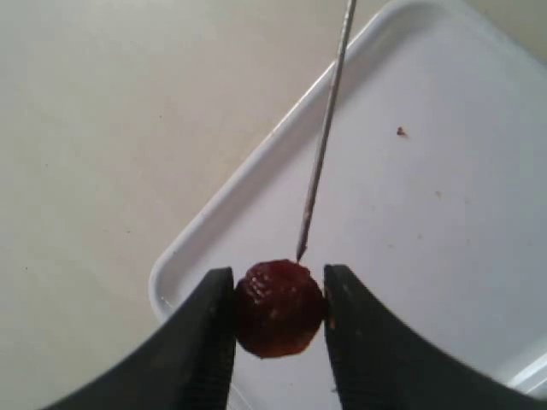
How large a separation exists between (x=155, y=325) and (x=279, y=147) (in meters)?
0.154

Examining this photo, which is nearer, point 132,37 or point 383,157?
point 383,157

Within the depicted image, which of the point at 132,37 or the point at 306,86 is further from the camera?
the point at 132,37

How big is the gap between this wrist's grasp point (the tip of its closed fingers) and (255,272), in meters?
0.010

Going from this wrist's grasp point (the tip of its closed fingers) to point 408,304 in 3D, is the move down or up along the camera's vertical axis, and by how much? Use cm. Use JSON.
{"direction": "down", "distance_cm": 3.4}

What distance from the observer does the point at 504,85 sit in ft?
0.696

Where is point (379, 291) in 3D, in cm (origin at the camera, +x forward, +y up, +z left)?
(23.9, -6.0, -6.1)

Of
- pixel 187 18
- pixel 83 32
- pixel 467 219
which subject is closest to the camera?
pixel 467 219

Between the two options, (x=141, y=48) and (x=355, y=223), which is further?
(x=141, y=48)

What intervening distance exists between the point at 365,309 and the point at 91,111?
276 millimetres

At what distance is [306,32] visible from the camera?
0.812ft

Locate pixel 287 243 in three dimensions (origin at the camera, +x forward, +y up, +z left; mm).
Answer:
(257, -36, -10)

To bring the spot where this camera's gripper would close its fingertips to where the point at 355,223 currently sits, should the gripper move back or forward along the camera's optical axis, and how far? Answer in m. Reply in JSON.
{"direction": "forward", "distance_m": 0.122}

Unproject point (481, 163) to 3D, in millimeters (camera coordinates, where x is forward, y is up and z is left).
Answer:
(218, 11, -108)

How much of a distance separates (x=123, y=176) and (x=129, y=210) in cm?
2.5

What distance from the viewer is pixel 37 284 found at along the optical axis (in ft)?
1.094

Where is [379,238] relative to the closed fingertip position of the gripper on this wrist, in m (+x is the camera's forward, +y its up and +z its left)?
(0.118, 0.002, -0.059)

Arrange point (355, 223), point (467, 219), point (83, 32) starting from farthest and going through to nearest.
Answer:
point (83, 32) > point (355, 223) > point (467, 219)

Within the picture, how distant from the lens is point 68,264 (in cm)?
32.1

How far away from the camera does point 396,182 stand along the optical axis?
233mm

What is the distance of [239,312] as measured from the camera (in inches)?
4.47

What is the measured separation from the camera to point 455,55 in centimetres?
21.9

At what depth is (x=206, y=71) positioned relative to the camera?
0.272 m

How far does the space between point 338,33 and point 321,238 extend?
119mm

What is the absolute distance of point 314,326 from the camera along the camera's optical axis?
11.4 centimetres

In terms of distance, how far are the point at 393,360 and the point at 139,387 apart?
0.041 m

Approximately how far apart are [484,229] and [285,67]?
0.142 metres
